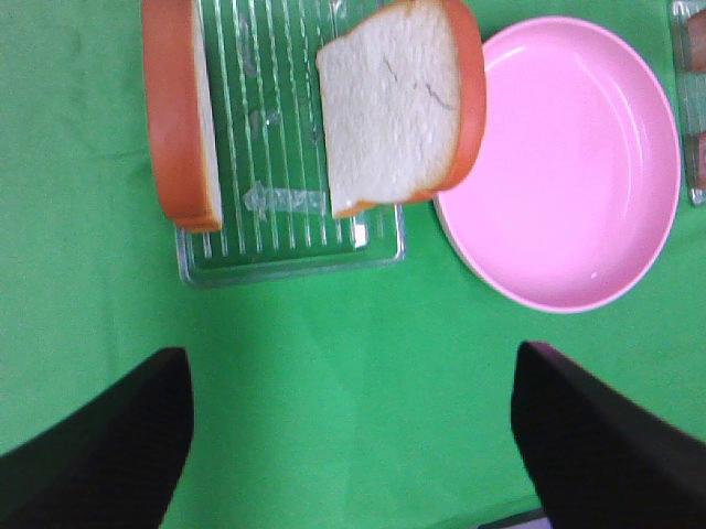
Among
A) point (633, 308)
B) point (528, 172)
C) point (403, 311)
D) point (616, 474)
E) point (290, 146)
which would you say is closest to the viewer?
point (616, 474)

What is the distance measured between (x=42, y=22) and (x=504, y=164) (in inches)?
12.35

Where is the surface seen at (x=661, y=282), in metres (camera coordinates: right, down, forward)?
(0.260, 0.036, 0.461)

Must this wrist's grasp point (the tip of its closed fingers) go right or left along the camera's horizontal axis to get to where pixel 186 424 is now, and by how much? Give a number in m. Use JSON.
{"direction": "left", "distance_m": 0.035}

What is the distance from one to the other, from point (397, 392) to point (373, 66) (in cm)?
22.2

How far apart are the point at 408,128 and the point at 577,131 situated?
0.21 m

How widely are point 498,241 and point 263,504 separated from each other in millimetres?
244

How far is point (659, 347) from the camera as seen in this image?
0.46 meters

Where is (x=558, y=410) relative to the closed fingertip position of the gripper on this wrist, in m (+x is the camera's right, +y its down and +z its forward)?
(0.038, -0.001, -0.022)

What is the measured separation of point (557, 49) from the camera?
40.9cm

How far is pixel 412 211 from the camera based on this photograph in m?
0.39

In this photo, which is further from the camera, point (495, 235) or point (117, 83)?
point (495, 235)

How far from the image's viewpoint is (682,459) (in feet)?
0.24

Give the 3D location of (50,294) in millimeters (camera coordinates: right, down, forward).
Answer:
(-174, 32, 318)

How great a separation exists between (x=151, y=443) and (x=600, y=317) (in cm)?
41.8

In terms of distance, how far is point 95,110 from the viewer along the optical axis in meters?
0.33

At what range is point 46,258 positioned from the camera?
1.042ft

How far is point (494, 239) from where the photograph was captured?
40.4 centimetres

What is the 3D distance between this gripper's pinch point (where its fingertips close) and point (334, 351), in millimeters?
255

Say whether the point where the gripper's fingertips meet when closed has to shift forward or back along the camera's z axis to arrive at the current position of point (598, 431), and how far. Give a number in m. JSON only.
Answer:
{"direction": "back", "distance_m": 0.035}

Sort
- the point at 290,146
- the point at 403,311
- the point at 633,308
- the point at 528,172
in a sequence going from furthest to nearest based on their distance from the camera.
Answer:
the point at 633,308
the point at 528,172
the point at 403,311
the point at 290,146

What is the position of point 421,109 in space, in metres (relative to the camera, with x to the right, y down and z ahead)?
(0.036, -0.066, 0.273)

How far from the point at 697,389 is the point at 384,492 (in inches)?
11.63

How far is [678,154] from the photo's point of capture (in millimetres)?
423

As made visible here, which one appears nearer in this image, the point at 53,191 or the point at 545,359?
the point at 545,359

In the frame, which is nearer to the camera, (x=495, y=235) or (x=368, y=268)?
(x=368, y=268)

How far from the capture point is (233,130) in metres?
0.35
